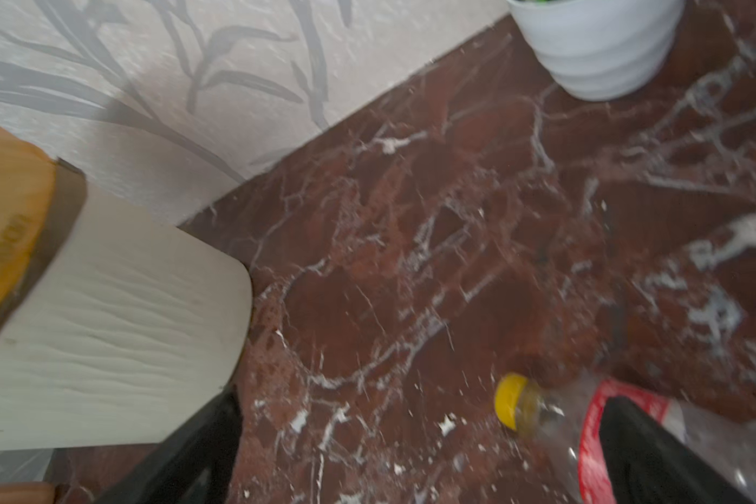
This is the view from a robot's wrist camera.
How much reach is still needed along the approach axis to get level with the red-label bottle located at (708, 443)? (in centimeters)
3.4
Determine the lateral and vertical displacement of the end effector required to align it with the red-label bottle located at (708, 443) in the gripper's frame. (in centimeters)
right: 12.8, down: 7.0
